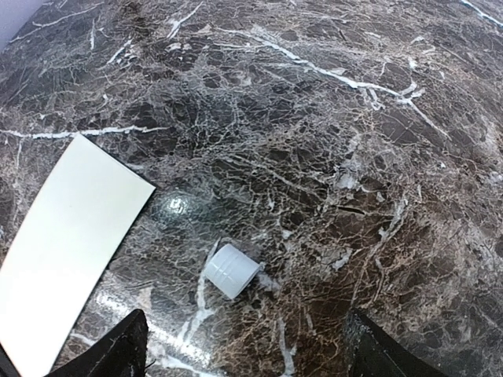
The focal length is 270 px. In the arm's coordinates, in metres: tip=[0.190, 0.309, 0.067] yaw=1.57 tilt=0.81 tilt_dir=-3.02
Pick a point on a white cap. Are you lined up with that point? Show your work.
White cap: pixel (229, 270)
Going straight down, the gripper lands at: (257, 311)
Error right in the image ≈ -0.016 m
Error up in the image ≈ 0.025 m
Image right, in the arm's axes = (cos(yaw), sin(yaw)) = (cos(1.57), sin(1.57)) = (0.001, 1.000)
Image up, in the arm's axes = (-sin(yaw), cos(yaw)) = (-1.000, 0.001)
Move = error right × image right + error up × image up = -0.016 × (0.001, 1.000) + 0.025 × (-1.000, 0.001) = (-0.025, -0.016) m
New position = tip + move = (0.190, 0.309) + (-0.025, -0.016) = (0.165, 0.293) m
Length of the move = √((-0.025)² + (-0.016)²) = 0.030 m
Lined up (within 0.02 m)? 0.030 ≥ 0.02, so no
